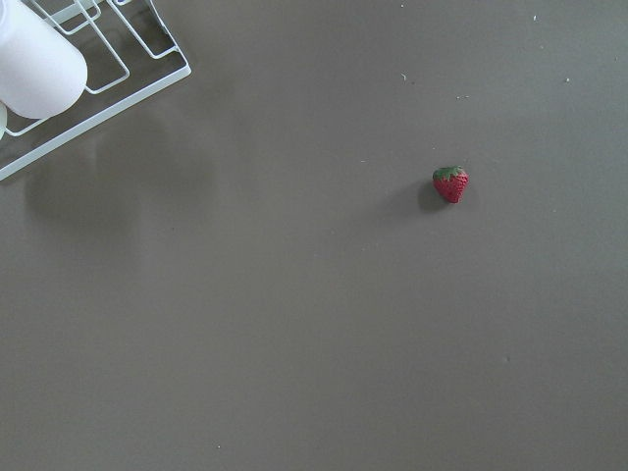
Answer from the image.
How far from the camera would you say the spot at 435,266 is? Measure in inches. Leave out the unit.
17.5
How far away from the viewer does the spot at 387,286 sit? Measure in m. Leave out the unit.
0.439
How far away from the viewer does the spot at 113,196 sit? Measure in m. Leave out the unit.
0.452
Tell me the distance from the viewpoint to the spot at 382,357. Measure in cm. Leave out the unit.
42.6
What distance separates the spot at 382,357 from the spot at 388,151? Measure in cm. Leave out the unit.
20.4
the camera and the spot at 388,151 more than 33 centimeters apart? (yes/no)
Yes
